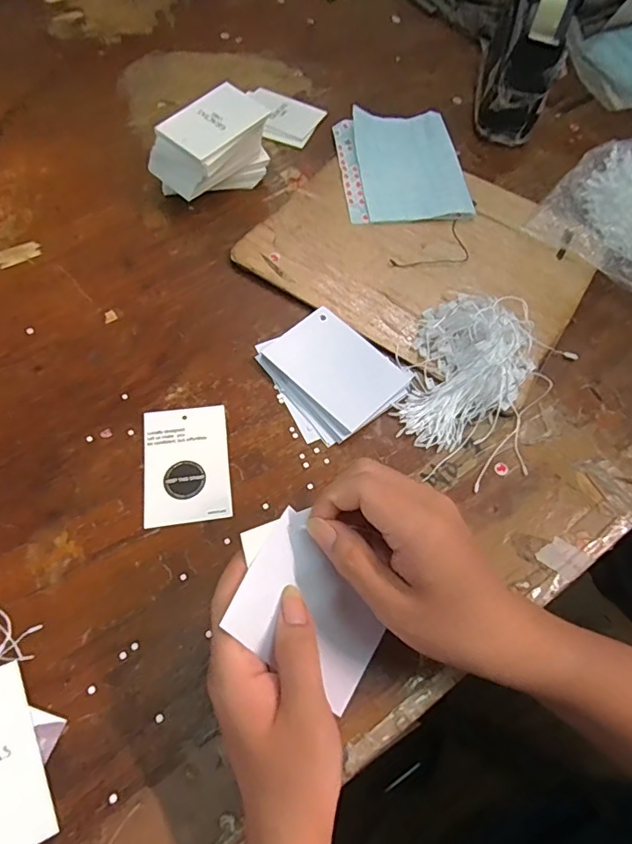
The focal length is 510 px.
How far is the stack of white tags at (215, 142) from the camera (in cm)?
48.5
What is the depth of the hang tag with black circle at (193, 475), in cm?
37.0
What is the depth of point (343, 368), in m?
0.402
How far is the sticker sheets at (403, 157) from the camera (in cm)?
53.0
